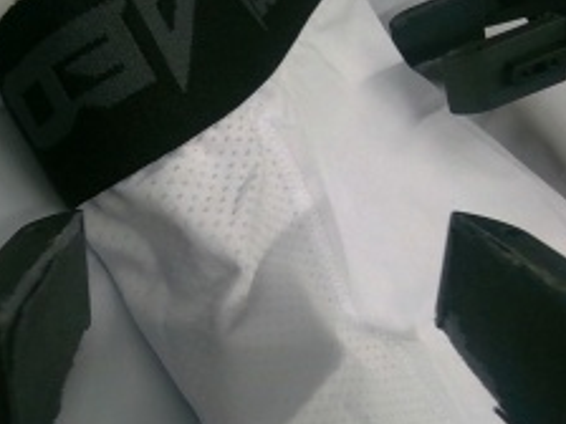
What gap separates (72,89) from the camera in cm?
8.9

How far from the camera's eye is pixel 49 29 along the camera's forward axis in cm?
8.7

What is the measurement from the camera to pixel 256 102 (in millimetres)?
116

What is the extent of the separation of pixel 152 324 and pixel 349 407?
0.140 ft

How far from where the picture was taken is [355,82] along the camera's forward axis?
21.4 cm

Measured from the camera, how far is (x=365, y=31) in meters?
0.231

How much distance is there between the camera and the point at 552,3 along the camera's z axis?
229 millimetres

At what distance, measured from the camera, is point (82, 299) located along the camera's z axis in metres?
0.085

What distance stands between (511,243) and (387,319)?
77mm

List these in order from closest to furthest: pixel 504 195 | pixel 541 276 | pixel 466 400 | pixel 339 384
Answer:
pixel 541 276 → pixel 339 384 → pixel 466 400 → pixel 504 195

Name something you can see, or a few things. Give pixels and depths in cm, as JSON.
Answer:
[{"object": "waistband", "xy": [150, 49], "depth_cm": 9.3}, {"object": "perforated white fabric", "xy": [251, 251], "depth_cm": 10.5}]

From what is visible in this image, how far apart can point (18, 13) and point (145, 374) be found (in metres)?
0.071

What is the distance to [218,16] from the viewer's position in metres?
0.109

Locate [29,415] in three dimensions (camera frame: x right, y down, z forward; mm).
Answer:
(-30, 24, 62)

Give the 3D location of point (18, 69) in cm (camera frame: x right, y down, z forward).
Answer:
(-4.6, -2.5, 9.0)

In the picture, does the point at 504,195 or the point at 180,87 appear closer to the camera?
the point at 180,87

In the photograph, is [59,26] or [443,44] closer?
[59,26]

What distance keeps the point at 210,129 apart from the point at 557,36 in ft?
0.525
